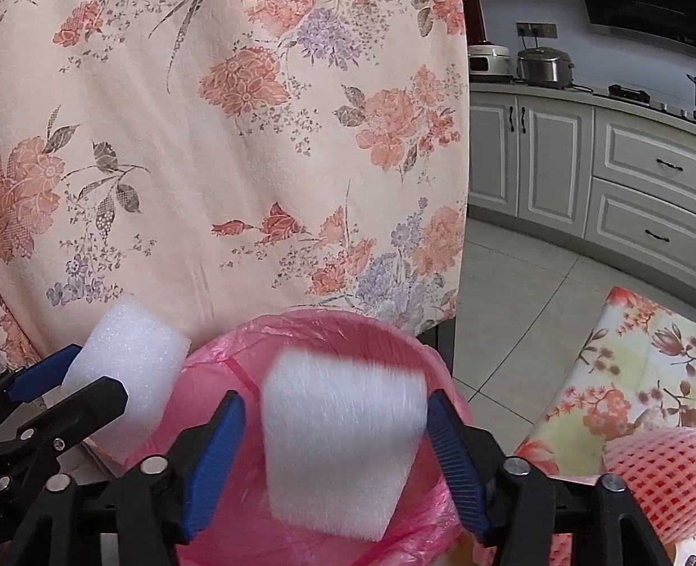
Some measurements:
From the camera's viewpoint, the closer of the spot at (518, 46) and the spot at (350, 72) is the spot at (350, 72).
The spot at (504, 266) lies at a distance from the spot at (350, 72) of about 136 centimetres.
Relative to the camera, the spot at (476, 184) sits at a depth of 177 centimetres.
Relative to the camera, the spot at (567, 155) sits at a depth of 128 centimetres.
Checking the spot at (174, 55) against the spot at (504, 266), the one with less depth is the spot at (174, 55).
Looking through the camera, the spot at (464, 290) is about 141 centimetres away.
